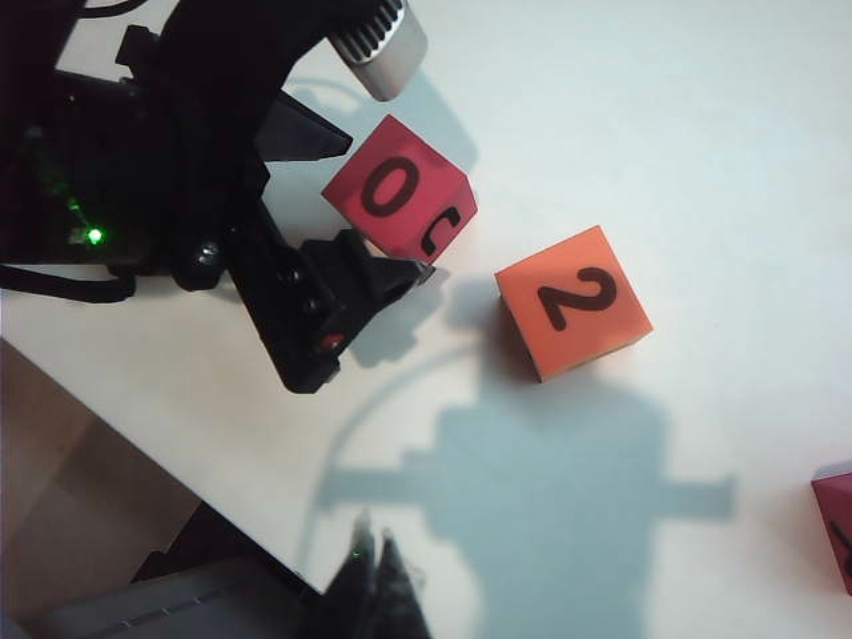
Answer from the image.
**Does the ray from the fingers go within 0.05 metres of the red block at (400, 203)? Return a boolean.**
True

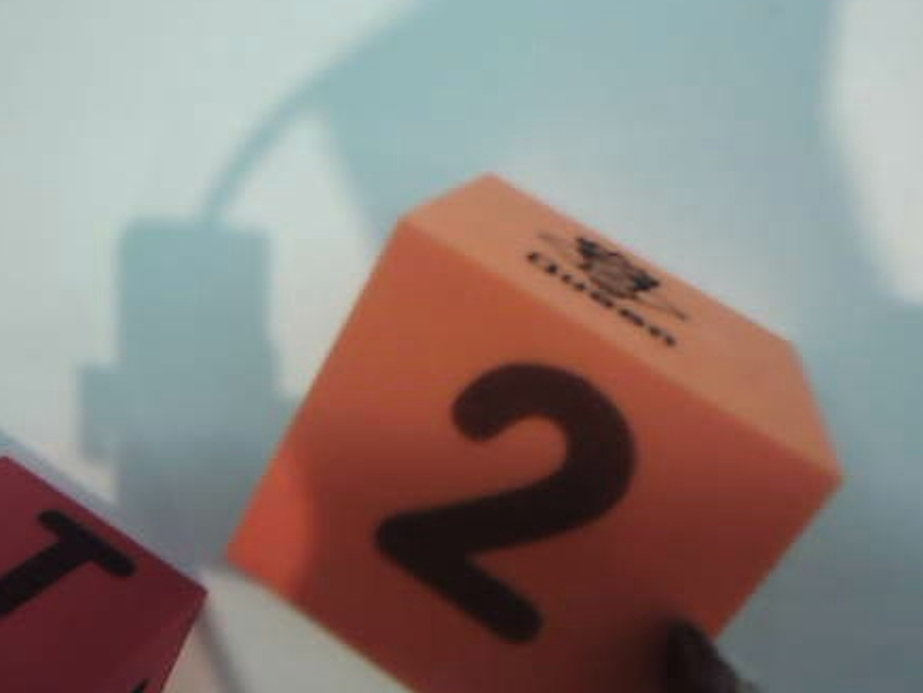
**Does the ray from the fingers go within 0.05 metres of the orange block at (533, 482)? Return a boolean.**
True

